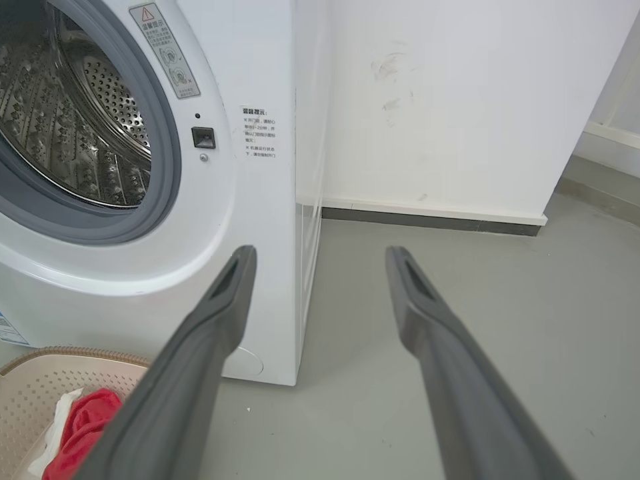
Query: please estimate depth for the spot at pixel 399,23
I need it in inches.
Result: 30 inches
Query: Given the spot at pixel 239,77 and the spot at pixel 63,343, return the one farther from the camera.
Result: the spot at pixel 63,343
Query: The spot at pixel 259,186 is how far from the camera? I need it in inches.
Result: 14 inches
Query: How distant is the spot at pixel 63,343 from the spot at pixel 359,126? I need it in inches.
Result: 34 inches
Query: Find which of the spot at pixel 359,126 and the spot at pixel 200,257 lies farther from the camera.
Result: the spot at pixel 359,126
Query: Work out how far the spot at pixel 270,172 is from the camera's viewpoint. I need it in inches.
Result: 13 inches
